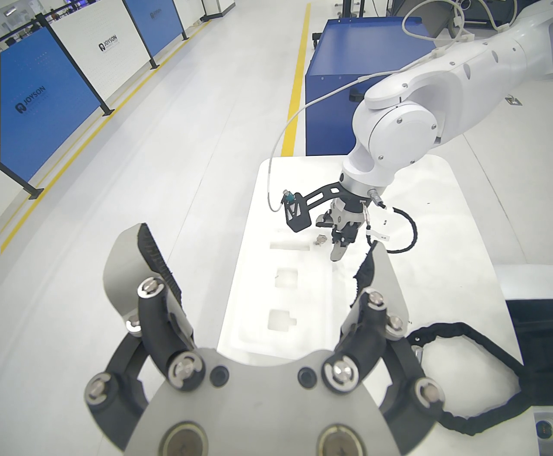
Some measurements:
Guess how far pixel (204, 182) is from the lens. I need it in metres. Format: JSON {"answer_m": 1.64}
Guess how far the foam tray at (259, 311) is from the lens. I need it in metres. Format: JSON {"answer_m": 0.43}
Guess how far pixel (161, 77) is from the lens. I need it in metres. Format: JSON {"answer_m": 3.13}
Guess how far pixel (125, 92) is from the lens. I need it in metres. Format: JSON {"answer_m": 3.05}
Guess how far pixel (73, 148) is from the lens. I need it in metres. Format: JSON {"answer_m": 2.39}
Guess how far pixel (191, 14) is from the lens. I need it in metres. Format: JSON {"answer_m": 4.19}
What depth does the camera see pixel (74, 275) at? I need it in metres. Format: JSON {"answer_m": 1.35}
